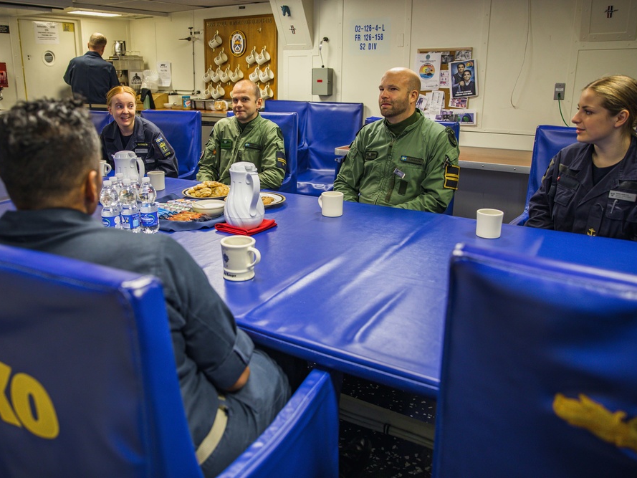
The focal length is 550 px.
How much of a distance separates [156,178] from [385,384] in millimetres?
1796

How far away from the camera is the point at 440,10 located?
4560 millimetres

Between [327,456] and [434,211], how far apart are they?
5.17 feet

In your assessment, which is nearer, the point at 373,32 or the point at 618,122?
the point at 618,122

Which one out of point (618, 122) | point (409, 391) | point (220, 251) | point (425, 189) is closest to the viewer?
point (409, 391)

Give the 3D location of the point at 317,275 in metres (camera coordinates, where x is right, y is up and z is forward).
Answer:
(0.00, -0.10, 1.52)

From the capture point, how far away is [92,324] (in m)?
0.67

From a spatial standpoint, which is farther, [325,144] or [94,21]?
[94,21]

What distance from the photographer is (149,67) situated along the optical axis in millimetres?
6955

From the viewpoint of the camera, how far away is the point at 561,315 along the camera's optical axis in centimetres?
66

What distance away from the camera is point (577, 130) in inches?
87.5

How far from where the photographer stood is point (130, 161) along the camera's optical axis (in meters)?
2.36

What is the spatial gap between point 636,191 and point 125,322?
77.0 inches

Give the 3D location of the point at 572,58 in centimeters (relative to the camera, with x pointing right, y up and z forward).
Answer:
(189, 134, 412)

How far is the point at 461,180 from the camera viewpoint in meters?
3.87

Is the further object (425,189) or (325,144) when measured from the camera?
(325,144)

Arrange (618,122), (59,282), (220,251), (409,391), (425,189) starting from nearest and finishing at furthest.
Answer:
(59,282)
(409,391)
(220,251)
(618,122)
(425,189)

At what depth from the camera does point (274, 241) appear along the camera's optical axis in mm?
1821

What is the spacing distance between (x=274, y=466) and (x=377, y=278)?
2.18ft

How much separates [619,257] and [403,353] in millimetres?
914

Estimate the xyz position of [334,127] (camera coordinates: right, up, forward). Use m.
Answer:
(0.13, 0.92, 4.52)

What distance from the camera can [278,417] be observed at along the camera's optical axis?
41.1 inches

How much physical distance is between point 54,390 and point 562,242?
1.60 metres
